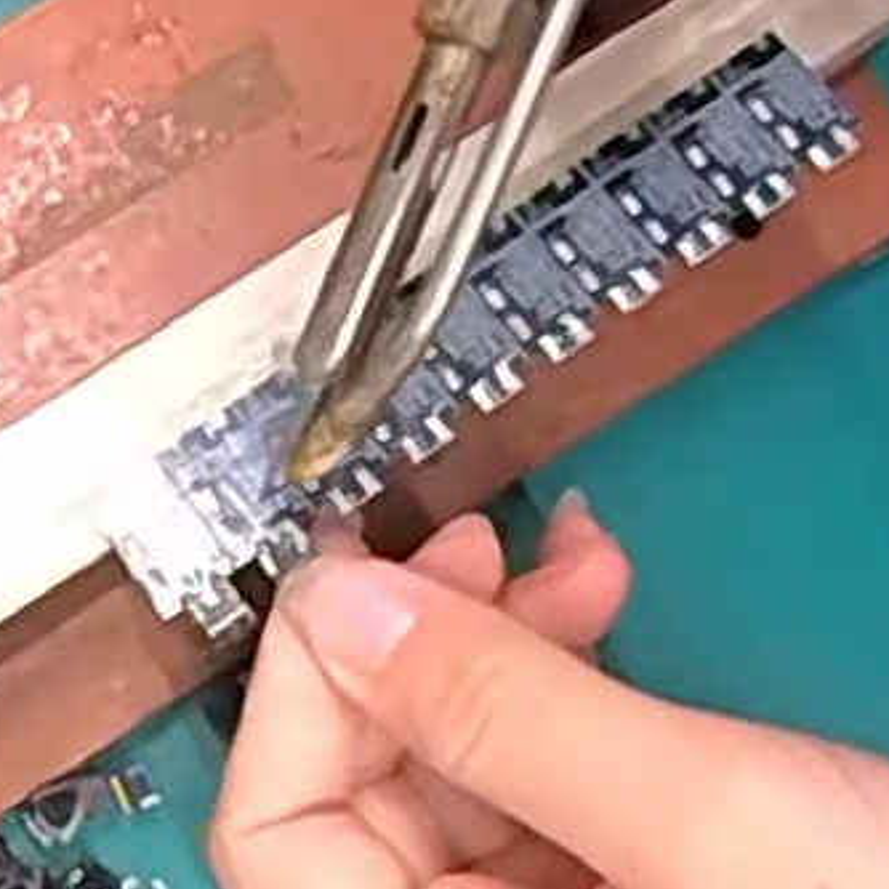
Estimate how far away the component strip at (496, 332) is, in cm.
24.0
